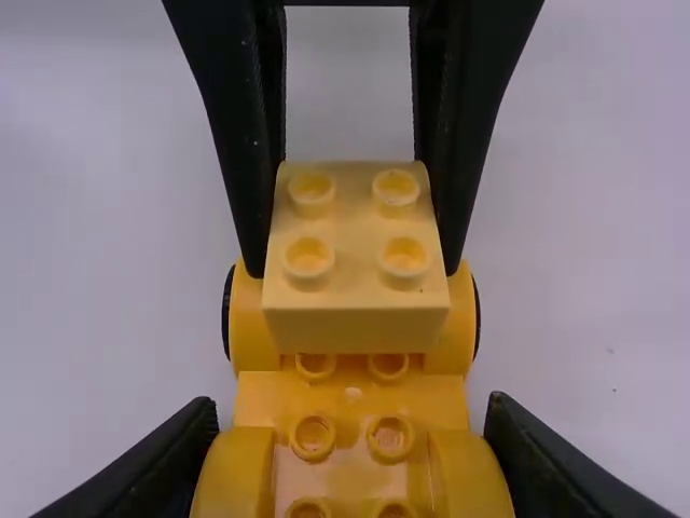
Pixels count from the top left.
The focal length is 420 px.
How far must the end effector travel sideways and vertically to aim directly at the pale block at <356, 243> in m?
right by 0.001, up by 0.043

